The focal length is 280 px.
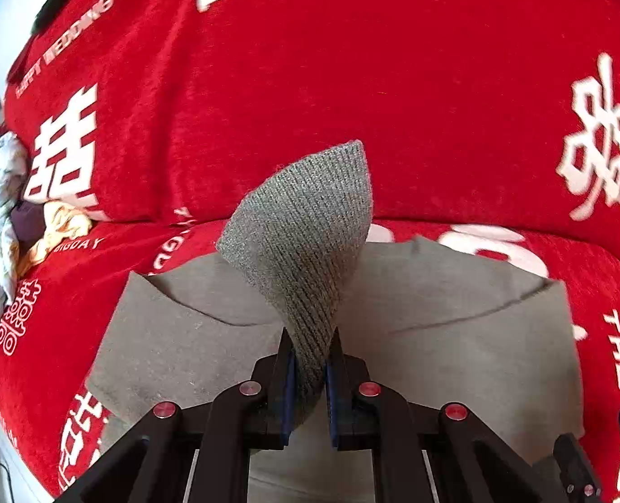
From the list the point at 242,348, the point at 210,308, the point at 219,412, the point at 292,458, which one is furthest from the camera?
the point at 210,308

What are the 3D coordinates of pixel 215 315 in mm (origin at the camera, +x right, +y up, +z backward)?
(-96, -64, -265)

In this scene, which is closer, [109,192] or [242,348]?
[242,348]

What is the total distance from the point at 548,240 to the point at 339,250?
1.184 ft

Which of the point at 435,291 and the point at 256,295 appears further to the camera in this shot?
the point at 256,295

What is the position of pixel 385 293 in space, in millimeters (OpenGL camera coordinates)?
(71, -39, -254)

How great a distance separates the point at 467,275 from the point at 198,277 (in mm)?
294

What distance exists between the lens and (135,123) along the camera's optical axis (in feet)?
1.027

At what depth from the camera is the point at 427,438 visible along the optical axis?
5.9 centimetres

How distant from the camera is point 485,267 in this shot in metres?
0.249

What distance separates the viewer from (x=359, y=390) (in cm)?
7.4

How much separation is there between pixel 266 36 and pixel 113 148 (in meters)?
0.301

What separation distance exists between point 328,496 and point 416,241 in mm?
259

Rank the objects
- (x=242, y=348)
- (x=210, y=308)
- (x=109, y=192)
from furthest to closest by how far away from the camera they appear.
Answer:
(x=109, y=192)
(x=210, y=308)
(x=242, y=348)

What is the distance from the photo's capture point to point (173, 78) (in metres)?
0.269

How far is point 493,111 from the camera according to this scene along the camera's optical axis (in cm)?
19.8

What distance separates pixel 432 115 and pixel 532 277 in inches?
7.75

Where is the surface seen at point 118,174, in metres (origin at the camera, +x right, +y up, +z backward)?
(-0.303, 0.126, -0.355)

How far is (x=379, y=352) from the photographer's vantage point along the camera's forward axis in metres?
0.211

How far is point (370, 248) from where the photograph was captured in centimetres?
30.8

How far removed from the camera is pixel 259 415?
0.221 feet

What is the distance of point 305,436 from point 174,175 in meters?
0.362

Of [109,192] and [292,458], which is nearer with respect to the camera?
[292,458]
